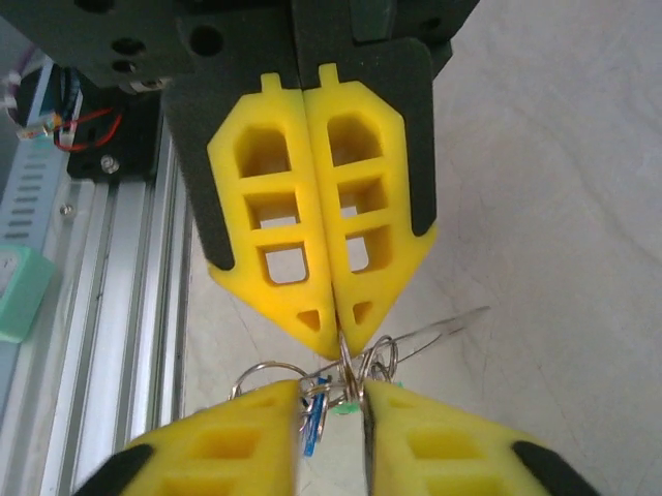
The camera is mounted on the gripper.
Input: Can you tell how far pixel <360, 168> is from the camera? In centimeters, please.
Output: The camera is 8.6 cm from pixel <360, 168>.
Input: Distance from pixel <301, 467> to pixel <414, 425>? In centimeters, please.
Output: roughly 21.9 cm
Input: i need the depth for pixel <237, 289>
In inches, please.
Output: Approximately 3.5 in.
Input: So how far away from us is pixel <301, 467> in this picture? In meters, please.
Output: Looks like 0.258 m.
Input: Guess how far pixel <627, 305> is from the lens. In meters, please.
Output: That's 0.322 m.
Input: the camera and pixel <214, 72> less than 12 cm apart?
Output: Yes
